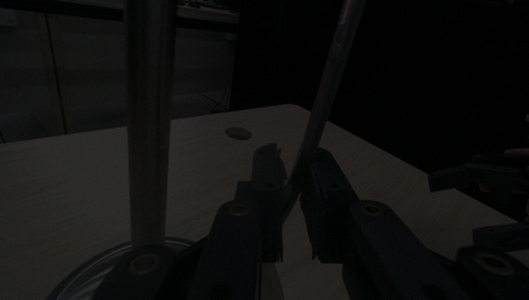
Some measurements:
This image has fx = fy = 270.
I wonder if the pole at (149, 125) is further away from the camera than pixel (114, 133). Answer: No
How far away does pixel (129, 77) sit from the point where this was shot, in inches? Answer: 4.1 inches
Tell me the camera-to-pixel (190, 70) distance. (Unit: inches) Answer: 60.7 inches
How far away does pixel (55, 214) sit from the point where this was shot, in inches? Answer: 10.2 inches
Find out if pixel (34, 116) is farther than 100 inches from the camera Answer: No
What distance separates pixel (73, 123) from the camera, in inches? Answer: 49.5 inches
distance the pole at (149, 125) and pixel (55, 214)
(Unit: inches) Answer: 8.8 inches
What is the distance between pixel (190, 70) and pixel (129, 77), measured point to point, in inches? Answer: 60.7 inches
